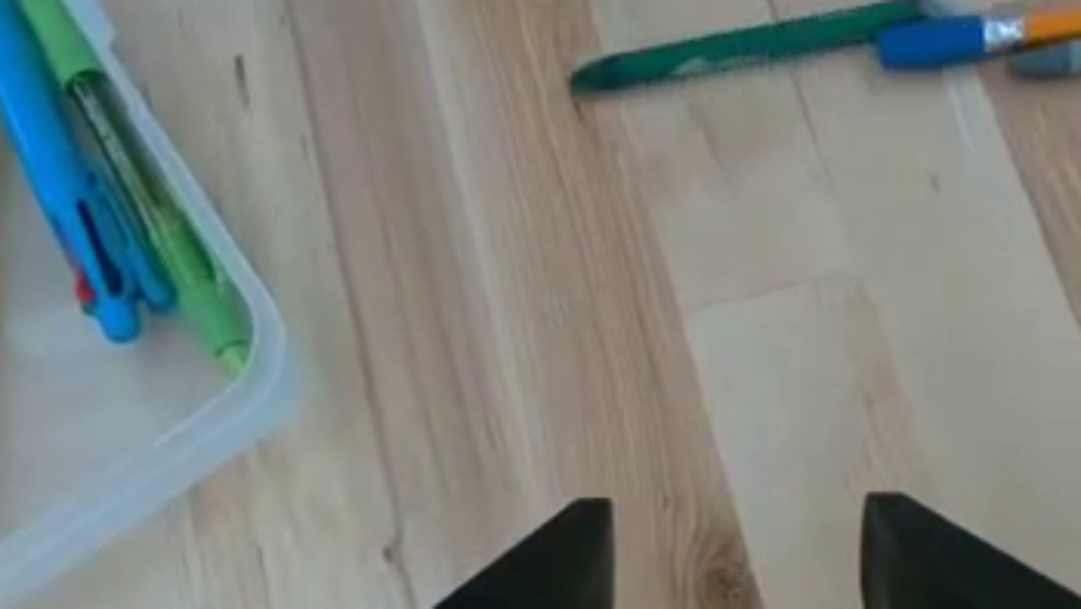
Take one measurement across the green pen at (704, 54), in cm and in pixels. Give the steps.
Physical span: about 9.1 cm
Endpoints: (569, 80), (924, 13)
Apparent span = sqrt((924 - 569)^2 + (80 - 13)^2) = 361 px
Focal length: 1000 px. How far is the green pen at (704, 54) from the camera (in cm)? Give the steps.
Depth = focal length * physical span / apparent span = 1000 * 9.1 / 361 = 25.2 cm
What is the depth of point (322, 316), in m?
0.245
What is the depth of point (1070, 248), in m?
0.234
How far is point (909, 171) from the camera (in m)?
0.242
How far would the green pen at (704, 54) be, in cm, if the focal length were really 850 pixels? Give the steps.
Depth = focal length * physical span / apparent span = 850 * 9.1 / 361 = 21.4 cm
